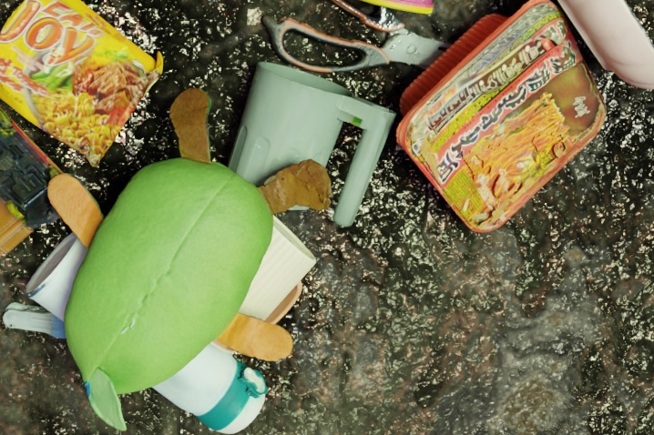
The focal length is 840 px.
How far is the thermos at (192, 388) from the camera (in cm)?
71.9
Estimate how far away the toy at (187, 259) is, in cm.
63.9
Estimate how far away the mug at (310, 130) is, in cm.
68.6
